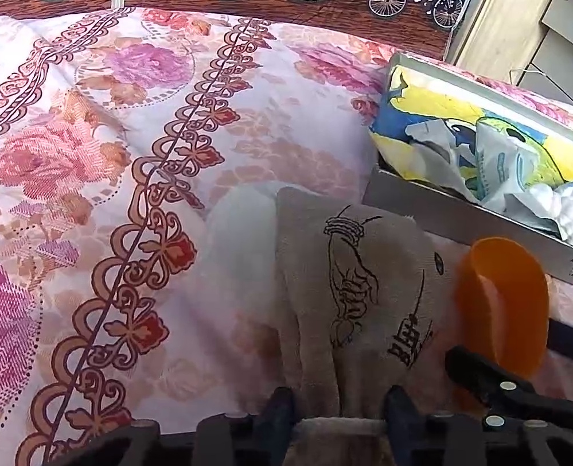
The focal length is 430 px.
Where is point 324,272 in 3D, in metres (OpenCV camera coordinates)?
(0.016, 0.016, 0.179)

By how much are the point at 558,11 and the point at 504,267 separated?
3.573 feet

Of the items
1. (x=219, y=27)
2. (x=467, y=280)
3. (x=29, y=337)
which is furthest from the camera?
(x=219, y=27)

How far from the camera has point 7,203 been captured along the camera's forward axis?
217 millimetres

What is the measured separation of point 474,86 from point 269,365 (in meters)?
0.418

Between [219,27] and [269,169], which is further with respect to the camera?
[219,27]

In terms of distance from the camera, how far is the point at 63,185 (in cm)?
23.9

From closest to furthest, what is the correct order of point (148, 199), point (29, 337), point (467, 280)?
point (29, 337)
point (467, 280)
point (148, 199)

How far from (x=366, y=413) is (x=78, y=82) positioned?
343 mm

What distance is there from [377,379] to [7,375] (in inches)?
6.31

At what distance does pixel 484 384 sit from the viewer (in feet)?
0.535

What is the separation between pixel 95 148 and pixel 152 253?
10.0 centimetres

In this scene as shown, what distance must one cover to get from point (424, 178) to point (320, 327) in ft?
0.520

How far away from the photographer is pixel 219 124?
1.046 ft

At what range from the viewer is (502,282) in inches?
8.69

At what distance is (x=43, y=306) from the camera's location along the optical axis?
182mm

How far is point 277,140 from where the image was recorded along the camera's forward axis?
320 mm

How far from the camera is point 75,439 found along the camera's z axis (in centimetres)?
14.4

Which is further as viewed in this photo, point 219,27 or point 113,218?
point 219,27

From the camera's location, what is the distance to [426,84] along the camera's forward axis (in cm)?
45.5

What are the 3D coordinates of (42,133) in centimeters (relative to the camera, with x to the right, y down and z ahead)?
(-17.7, -7.7, 26.8)

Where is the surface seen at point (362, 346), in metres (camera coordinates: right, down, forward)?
(0.030, 0.044, 0.162)
